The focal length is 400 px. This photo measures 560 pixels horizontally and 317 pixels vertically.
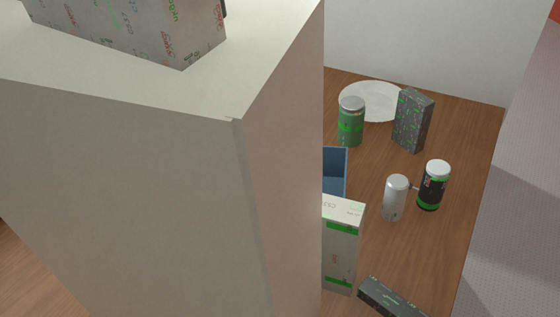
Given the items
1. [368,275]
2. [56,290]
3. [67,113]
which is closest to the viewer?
[67,113]

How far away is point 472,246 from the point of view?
1.991 meters

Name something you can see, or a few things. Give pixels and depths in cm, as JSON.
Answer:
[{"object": "jar", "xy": [350, 121], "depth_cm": 115.0}, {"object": "plate", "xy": [375, 98], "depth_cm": 139.4}, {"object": "can", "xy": [394, 197], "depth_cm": 95.5}, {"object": "box", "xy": [412, 119], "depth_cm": 112.6}]

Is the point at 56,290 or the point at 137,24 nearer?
the point at 137,24

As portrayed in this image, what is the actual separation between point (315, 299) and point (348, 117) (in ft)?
1.869

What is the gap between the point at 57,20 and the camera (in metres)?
0.345

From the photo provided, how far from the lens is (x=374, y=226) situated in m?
1.021

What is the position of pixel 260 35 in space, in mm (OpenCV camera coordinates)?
(-16, -101, 325)

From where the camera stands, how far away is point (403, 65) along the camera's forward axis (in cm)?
140.1

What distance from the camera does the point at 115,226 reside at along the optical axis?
0.424 m

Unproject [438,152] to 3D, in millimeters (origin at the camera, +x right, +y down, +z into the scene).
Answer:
(474, -17, 1192)

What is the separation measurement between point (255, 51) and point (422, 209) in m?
0.856

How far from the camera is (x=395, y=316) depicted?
0.817 m

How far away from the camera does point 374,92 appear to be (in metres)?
1.422

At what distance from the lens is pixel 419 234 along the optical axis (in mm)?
994

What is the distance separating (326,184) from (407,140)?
283 mm

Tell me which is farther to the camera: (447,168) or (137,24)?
(447,168)

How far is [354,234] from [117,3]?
1.841 feet
